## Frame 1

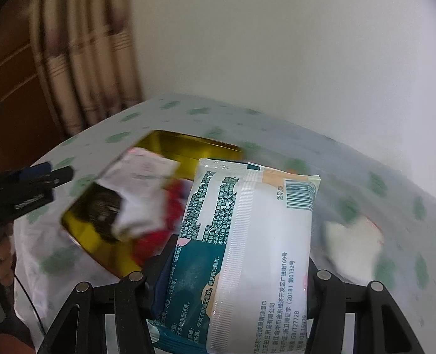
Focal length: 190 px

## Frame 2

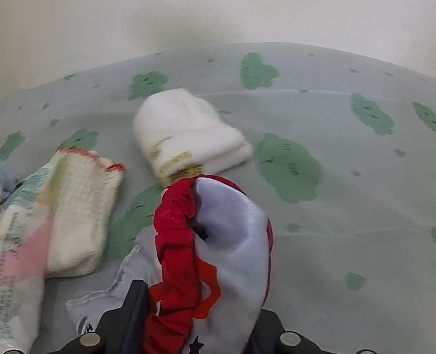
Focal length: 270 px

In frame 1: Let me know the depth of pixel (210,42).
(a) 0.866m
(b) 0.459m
b
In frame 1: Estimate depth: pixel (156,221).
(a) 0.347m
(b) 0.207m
b
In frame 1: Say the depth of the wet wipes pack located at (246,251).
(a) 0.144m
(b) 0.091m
b
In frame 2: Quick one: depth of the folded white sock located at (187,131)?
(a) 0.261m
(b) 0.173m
b
